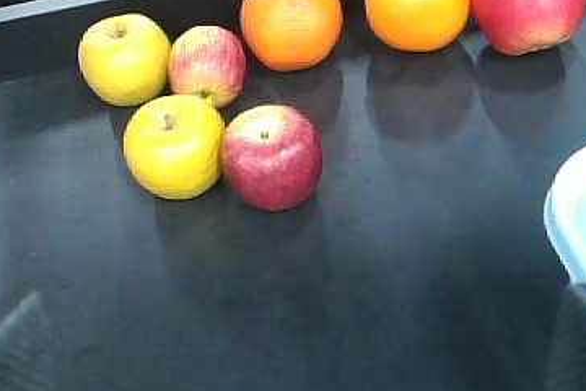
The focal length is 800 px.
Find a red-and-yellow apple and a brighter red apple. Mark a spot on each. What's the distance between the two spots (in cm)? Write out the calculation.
Red-and-yellow apple: at (209, 56), depth ≈ 67.7 cm
Brighter red apple: at (269, 145), depth ≈ 58.8 cm
Gap across the image ≈ 9.2 cm
Depth gap = 67.7 − 58.8 = 8.9 cm
Straight-line distance = √(gap across the image² + depth gap²) = √(9.2² + 8.9²) = 12.8 cm
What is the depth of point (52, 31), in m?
0.752
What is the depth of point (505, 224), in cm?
59.0
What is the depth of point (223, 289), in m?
0.581
